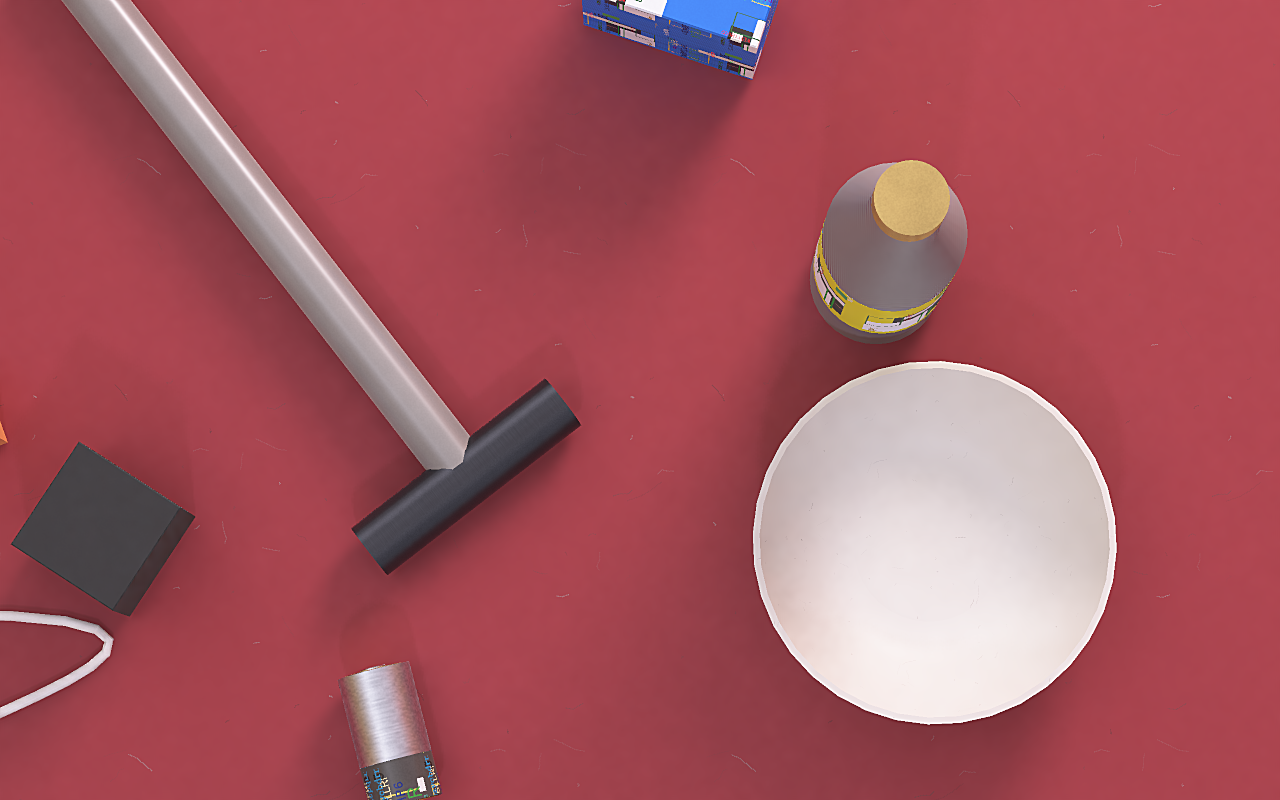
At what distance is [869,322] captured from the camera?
1.608 metres

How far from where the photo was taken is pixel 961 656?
5.429 feet

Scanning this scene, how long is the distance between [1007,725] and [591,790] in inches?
7.46

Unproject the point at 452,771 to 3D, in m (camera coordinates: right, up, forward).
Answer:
(-0.084, -0.167, 1.659)

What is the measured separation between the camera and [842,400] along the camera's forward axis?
1.640 m

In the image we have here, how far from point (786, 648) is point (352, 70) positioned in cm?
33.0

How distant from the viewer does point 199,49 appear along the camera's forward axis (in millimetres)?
1694

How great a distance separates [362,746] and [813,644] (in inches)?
8.06

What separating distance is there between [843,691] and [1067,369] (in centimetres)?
18.5

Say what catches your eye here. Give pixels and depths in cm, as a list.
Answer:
- battery [389,733]: 162.8 cm
- hammer [333,306]: 165.6 cm

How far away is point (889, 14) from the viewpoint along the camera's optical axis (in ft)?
5.562

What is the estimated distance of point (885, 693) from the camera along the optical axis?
1635 millimetres

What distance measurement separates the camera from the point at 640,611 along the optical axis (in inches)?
65.61

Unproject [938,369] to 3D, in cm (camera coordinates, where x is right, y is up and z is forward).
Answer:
(13.2, 1.4, 163.8)

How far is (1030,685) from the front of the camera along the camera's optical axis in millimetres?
1625
